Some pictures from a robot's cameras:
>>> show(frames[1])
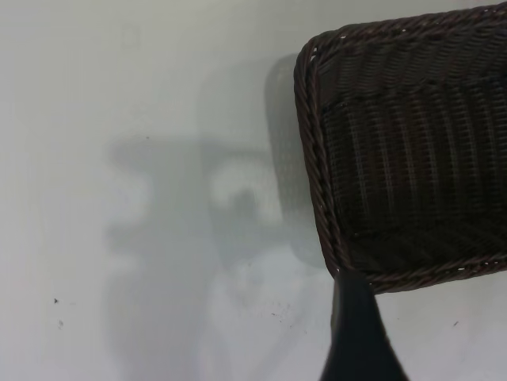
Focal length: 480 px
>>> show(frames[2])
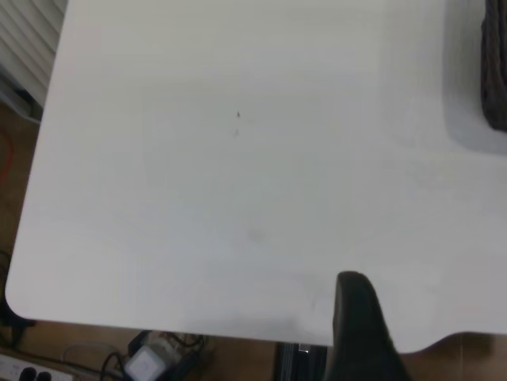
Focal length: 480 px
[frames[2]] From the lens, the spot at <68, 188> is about 51.2 centimeters away.
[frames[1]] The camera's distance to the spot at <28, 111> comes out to 43.0 centimeters.
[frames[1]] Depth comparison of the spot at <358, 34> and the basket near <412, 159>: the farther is the basket near <412, 159>.
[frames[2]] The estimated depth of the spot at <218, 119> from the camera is 52.4 centimeters.
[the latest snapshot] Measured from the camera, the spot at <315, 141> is 51.2 centimeters away.
